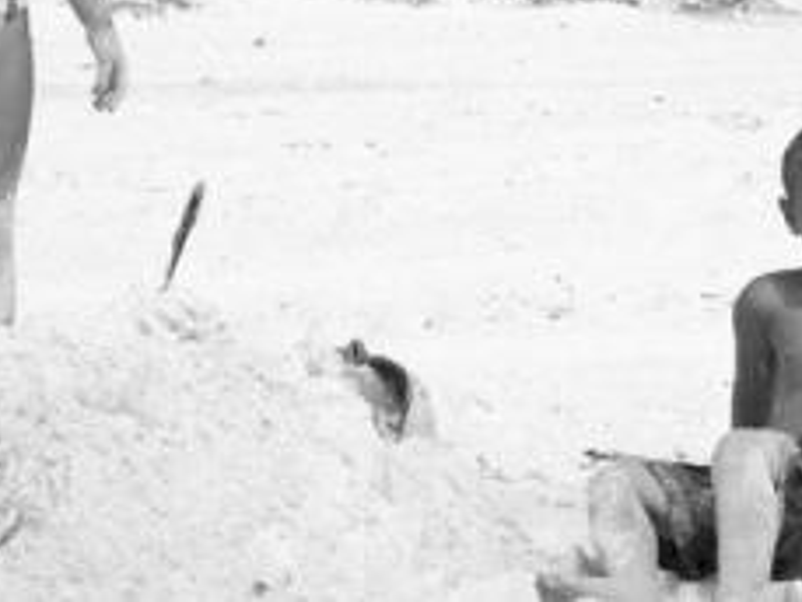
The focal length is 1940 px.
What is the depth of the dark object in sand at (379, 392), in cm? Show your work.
Edges: (351, 340), (408, 432)
True span ≈ 19.8 cm
Span in the image = √((408 - 351)² + (432 - 340)²) = 108 px
Distance from the camera = focal length × true span / span in the image = 1940 × 19.8 / 108 = 355.7 cm
